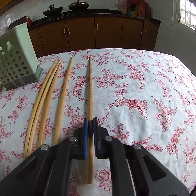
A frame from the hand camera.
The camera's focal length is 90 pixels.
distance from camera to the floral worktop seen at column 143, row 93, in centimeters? 16.6 cm.
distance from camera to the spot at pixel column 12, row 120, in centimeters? 11.7 cm.
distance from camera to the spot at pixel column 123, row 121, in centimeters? 13.1 cm.
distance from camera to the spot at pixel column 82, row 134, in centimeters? 8.1 cm.
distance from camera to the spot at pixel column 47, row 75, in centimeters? 18.7 cm.
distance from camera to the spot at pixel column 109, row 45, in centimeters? 123.8 cm.
